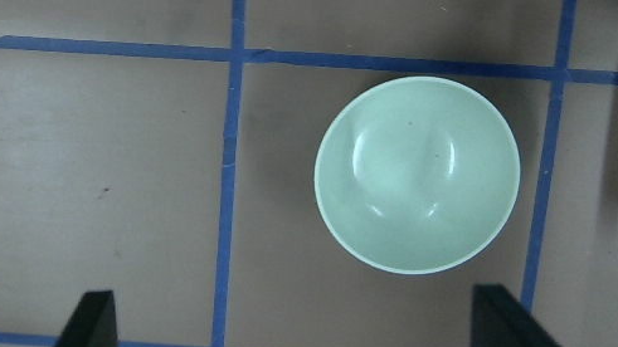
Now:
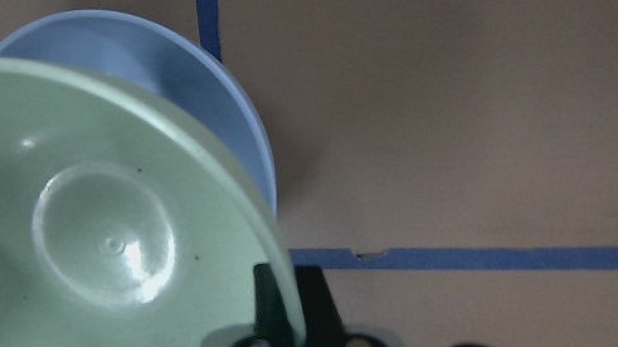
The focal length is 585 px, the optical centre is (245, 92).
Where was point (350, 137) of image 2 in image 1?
out of view
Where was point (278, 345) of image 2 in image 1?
on the gripper
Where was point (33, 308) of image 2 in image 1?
out of view
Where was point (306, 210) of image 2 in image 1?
out of view
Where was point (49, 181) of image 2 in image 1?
out of view
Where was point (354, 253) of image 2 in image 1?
out of view
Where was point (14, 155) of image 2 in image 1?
out of view
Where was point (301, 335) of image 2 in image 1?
on the gripper
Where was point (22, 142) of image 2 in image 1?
out of view
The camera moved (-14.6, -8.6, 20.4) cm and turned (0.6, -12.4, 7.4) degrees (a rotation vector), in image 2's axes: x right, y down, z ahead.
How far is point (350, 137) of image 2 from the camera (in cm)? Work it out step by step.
In image 1: out of view, so can't triangulate
Estimated depth ≈ 25.4 cm
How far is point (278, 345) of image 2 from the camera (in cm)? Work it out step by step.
In image 1: it moves with the camera, so can't triangulate
Estimated depth ≈ 11.6 cm
